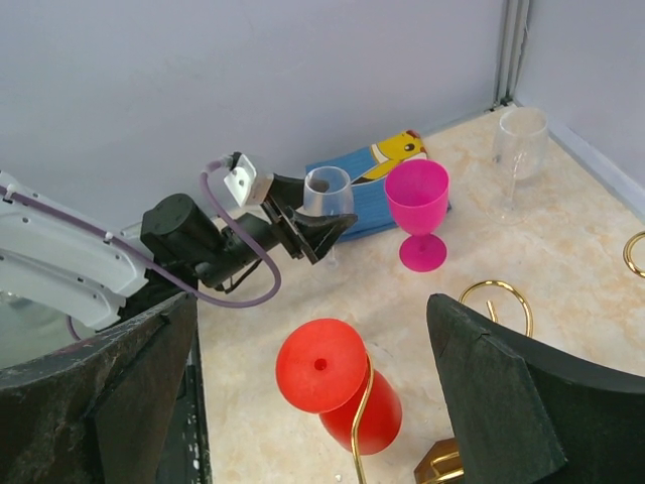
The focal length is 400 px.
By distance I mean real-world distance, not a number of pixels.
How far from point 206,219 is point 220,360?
268mm

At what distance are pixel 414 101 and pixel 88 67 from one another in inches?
22.70

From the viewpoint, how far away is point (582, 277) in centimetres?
55.0

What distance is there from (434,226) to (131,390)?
1.595ft

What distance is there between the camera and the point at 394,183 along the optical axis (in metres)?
0.53

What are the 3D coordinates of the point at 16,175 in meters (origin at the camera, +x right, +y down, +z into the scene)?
(-0.538, -0.122, 0.687)

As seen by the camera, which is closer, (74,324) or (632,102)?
(632,102)

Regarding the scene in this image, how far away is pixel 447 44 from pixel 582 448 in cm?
79.1

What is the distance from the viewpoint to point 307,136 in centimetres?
78.8

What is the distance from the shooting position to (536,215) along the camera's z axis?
0.62 metres

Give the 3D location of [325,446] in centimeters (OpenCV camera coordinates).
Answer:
(0.3, 25.9, 50.7)

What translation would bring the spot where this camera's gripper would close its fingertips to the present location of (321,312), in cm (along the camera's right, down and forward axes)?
(0.3, 8.4, 47.0)

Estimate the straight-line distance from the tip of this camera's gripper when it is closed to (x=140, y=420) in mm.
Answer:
69

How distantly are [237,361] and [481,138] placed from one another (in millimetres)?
595

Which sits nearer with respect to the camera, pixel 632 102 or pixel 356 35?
pixel 632 102

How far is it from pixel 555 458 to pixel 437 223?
483 millimetres

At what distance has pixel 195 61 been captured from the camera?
0.62 meters

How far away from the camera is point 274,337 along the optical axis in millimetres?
615

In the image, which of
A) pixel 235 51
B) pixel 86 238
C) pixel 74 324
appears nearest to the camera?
pixel 86 238

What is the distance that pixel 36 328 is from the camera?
29.18 inches

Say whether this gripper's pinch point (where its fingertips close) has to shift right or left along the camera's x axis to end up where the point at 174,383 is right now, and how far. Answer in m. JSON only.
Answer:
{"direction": "left", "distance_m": 0.044}

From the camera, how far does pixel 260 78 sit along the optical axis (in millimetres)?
673

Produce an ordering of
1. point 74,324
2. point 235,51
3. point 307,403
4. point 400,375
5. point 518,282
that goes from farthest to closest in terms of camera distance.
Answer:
point 74,324
point 235,51
point 518,282
point 400,375
point 307,403

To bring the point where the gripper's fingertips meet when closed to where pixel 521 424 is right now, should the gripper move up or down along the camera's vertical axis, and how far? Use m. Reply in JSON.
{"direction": "down", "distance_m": 0.017}

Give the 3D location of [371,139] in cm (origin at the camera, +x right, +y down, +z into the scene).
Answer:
(10.4, -22.4, 83.7)

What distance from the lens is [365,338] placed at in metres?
0.58
